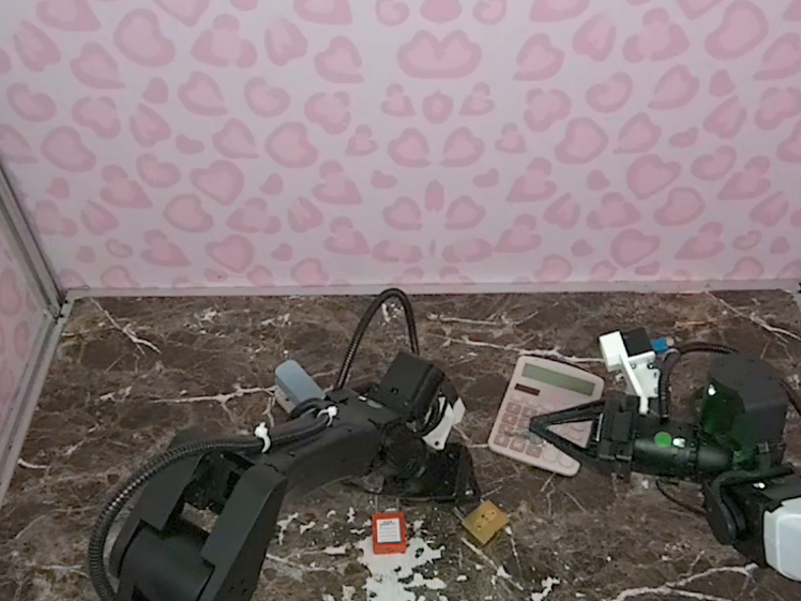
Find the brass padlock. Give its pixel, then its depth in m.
(485, 521), 0.968 m
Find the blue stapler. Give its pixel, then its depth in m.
(296, 386), 1.044 m
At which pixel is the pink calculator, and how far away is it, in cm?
(539, 387), 108.0 cm
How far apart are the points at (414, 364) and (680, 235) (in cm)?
57.7
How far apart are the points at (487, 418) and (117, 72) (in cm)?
64.4
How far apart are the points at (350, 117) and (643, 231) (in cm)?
47.2
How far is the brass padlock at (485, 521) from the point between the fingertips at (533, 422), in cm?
21.3
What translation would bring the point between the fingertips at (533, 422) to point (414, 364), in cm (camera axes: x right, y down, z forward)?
-11.8, -5.8, 3.3
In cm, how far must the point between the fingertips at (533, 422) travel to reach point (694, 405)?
15.2
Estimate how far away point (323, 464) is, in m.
0.68
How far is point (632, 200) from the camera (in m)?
1.15
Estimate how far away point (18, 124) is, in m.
1.04
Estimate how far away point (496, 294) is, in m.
1.23
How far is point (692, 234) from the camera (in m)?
1.20
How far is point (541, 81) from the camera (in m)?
1.01
